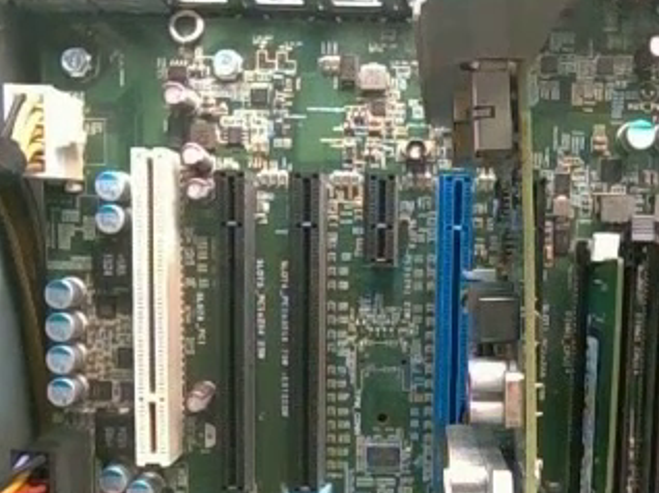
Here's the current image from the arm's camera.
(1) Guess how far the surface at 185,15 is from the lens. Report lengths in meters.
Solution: ~0.238 meters
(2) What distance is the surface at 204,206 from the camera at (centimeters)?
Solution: ~23.6 centimeters
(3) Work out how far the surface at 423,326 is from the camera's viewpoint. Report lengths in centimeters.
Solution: ~23.2 centimeters
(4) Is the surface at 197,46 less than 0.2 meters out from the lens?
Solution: No
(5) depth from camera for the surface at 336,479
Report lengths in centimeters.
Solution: ~23.5 centimeters
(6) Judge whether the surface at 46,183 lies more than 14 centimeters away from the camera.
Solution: Yes
